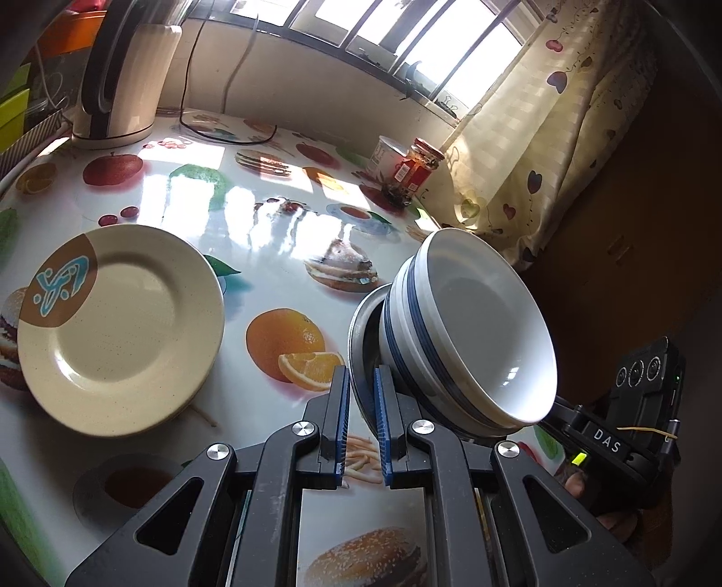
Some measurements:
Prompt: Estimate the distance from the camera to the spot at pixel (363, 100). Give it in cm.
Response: Around 53.1 cm

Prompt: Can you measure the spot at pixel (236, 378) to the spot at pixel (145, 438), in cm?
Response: Around 7.6 cm

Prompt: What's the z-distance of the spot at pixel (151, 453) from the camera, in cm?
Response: Around 10.6 cm

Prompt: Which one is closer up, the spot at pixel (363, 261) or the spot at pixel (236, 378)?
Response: The spot at pixel (236, 378)

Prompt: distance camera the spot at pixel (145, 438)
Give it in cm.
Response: Around 10.9 cm

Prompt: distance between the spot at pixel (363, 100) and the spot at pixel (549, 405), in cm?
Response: Around 68.5 cm

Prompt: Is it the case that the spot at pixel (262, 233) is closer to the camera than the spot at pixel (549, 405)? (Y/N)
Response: N

